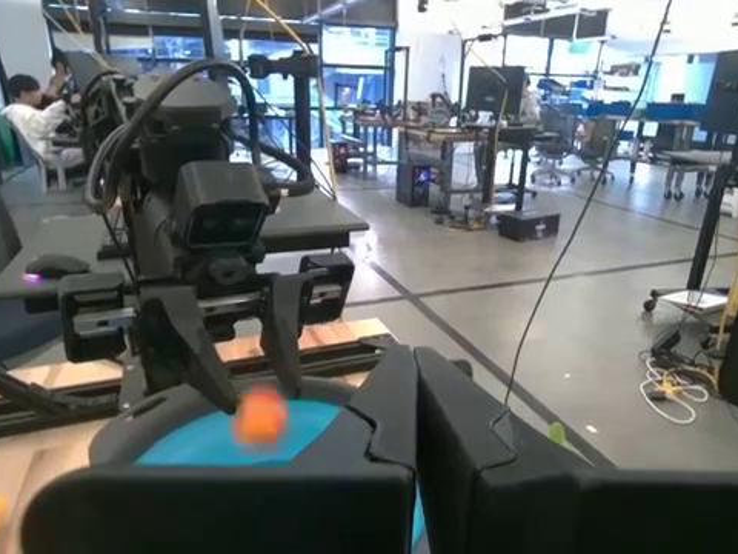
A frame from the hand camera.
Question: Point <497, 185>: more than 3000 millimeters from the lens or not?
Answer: yes

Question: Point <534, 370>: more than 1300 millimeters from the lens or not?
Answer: yes

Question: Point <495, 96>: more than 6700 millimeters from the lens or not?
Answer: no

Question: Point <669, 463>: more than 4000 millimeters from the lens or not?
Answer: no

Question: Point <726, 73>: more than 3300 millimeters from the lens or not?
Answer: no

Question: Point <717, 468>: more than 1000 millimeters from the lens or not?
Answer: yes

